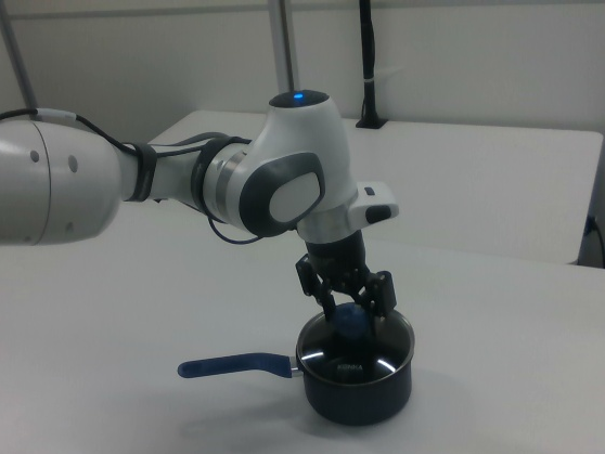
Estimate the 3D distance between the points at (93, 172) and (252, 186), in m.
0.185
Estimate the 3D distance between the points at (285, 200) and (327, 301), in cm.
27.1
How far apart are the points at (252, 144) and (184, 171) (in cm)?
9.5
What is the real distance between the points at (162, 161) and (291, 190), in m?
0.153
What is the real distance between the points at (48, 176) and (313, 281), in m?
0.486
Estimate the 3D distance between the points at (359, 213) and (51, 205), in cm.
38.3
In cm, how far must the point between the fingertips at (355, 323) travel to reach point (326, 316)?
4.2
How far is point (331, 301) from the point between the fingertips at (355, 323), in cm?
4.6
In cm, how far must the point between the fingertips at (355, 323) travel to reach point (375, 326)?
4.8
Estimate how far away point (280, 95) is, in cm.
75.0
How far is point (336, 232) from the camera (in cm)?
80.1
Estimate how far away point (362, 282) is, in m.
0.858
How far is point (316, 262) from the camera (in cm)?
84.9
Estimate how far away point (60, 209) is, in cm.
55.3
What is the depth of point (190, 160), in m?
0.768
